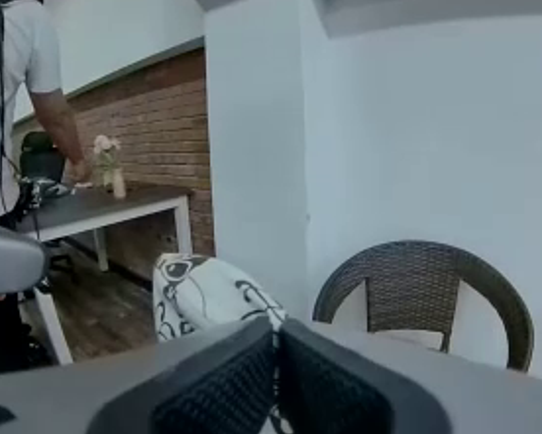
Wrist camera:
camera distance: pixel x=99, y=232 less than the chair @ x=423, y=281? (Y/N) N
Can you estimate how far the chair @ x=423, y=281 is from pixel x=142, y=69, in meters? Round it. Somewhere around 1.78 m.
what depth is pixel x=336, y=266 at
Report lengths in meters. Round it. 1.09 m, roughly.
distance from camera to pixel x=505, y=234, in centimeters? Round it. The camera is 74 cm from pixel x=505, y=234.
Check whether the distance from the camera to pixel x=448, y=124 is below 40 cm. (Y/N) N
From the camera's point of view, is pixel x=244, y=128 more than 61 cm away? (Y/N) Y
